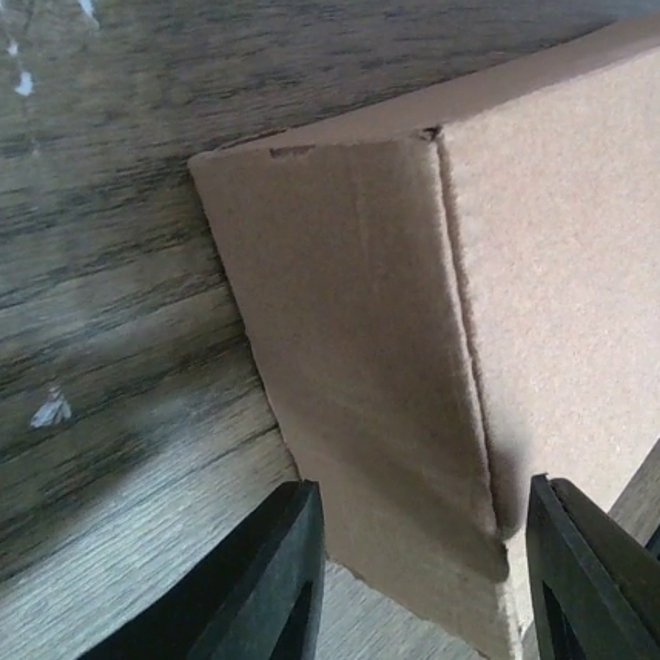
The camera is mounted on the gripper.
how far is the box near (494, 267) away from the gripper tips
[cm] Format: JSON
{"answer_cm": 4}
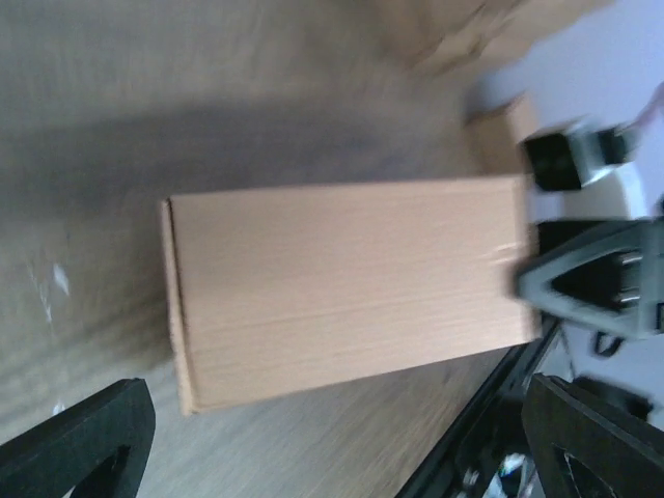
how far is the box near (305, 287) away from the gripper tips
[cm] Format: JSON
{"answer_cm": 9}
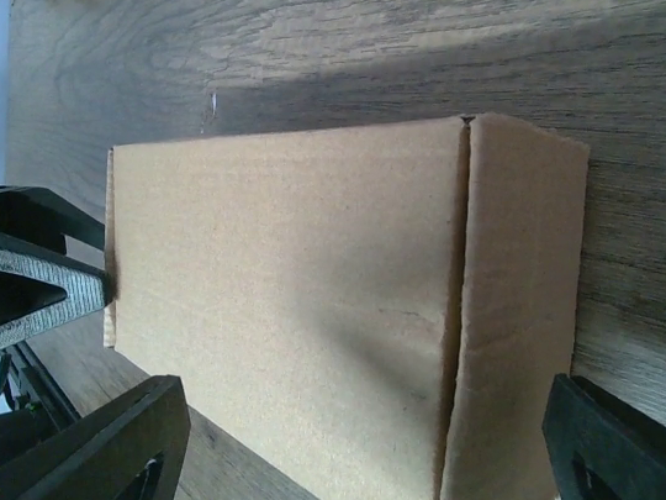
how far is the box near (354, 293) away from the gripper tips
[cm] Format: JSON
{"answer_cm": 2}
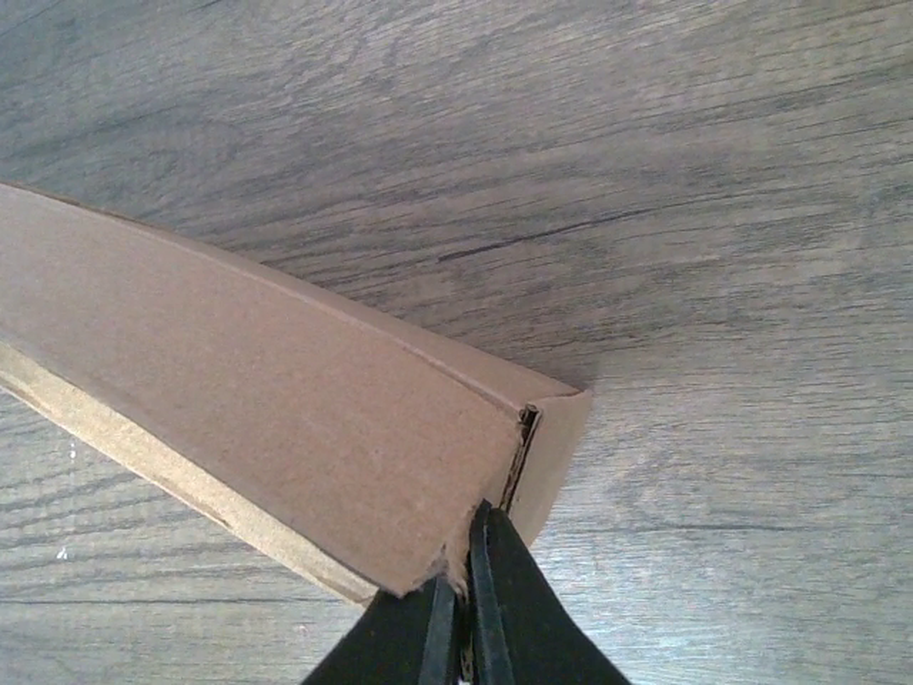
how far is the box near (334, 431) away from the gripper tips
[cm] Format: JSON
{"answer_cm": 3}
